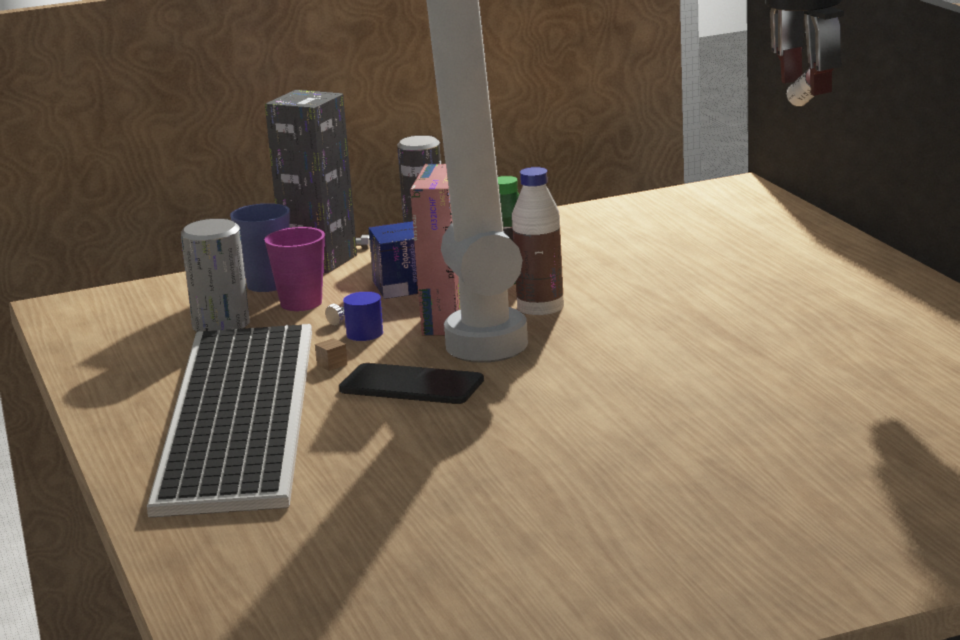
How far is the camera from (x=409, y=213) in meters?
2.406

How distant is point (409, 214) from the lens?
94.74 inches

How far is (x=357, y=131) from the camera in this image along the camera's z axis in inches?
105.70

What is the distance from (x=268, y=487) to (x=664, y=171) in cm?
126.7

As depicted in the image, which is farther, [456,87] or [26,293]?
[26,293]

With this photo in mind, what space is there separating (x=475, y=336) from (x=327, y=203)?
1.226 feet

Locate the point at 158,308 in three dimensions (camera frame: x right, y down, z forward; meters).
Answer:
(-0.382, -0.014, 2.273)

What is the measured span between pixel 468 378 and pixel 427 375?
4.6 cm

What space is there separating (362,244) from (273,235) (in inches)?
7.87

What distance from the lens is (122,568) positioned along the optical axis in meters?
1.672

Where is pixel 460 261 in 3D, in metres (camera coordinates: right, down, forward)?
(-0.021, -0.062, 2.015)

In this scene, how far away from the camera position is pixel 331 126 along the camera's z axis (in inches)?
91.18

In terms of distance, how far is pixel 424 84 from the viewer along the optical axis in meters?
2.697

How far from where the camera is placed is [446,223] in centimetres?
208.6

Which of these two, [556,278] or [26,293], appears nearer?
[556,278]

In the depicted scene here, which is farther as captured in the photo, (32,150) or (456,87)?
(32,150)

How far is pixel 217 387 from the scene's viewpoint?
1.993 meters
